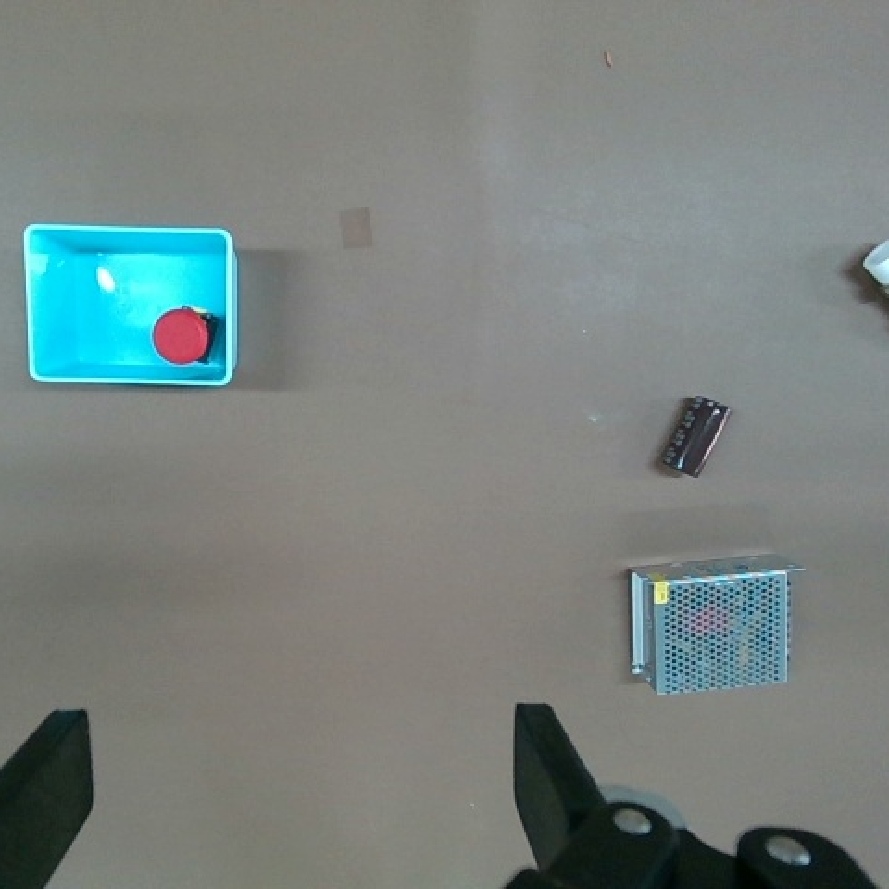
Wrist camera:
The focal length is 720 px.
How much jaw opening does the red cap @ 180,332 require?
Roughly 4.0 cm
